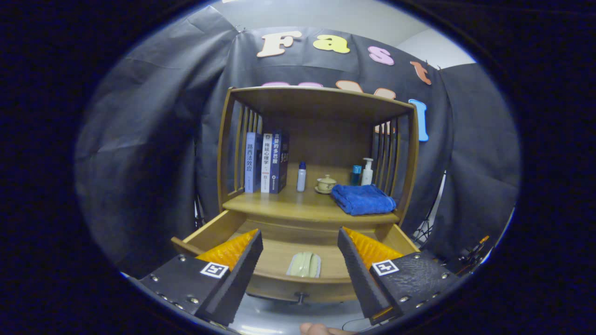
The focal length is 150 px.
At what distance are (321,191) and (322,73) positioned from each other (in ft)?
2.26

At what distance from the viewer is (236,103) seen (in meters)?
0.63

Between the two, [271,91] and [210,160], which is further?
[210,160]

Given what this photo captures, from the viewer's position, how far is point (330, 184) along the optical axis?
0.58m

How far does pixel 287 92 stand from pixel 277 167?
0.977ft

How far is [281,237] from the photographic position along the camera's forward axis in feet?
1.49

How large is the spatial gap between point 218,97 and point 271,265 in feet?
2.79

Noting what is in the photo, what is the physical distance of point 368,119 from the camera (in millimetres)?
552

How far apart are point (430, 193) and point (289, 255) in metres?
0.99

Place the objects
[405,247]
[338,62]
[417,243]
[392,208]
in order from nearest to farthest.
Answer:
[405,247]
[392,208]
[338,62]
[417,243]

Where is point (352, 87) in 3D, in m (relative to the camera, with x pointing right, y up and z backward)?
(0.267, 0.508, -0.630)

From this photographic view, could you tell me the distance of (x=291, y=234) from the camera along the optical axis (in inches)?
18.85

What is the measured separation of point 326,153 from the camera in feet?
2.26

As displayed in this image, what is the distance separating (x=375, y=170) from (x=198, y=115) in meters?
0.90

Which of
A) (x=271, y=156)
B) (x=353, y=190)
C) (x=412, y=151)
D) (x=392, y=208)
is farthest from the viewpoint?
(x=271, y=156)

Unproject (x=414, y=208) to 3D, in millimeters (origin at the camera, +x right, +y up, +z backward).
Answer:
(743, -262, -770)

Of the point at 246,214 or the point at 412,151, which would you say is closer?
the point at 412,151

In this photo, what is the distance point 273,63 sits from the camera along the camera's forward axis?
0.62m

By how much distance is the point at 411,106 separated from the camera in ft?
1.03

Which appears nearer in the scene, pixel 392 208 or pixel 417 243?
pixel 392 208

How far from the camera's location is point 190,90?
454 millimetres

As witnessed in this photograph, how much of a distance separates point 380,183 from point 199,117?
0.90 metres

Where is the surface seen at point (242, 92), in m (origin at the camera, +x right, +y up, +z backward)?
(-0.168, 0.271, -0.358)
